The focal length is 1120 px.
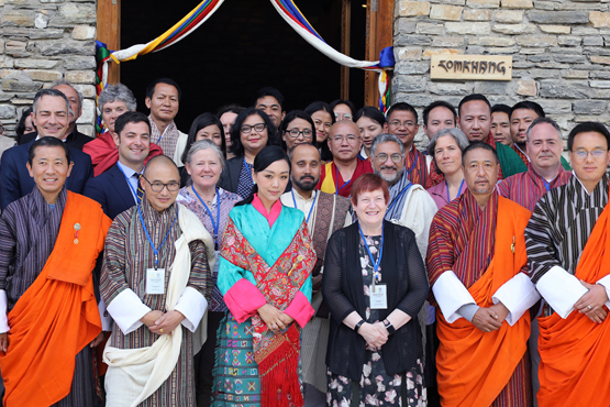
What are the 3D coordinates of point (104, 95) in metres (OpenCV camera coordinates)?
(-1.09, -0.59, 6.12)

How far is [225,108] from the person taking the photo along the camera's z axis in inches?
243

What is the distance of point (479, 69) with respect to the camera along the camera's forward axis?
7.19 meters

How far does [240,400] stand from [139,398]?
439 millimetres

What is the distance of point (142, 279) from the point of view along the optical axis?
4.87 meters

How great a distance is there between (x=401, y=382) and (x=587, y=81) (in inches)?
124

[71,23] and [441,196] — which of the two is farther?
[71,23]

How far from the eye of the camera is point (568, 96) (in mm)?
7281

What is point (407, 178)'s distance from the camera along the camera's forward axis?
18.9 ft

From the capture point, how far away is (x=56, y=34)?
22.8 ft

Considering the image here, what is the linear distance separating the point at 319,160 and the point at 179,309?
945mm

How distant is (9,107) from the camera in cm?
688

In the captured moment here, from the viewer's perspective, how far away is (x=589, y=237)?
4.94 metres

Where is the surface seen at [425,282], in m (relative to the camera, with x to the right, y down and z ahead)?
(0.53, 0.35, 4.94)

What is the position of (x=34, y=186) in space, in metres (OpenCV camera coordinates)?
(-1.26, -0.08, 5.17)

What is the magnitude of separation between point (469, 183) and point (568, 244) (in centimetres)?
52

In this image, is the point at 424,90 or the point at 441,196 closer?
the point at 441,196

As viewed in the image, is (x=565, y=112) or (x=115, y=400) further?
(x=565, y=112)

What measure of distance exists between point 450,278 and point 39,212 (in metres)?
1.84

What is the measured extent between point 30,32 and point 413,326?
11.0 ft

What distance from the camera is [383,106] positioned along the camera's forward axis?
734cm
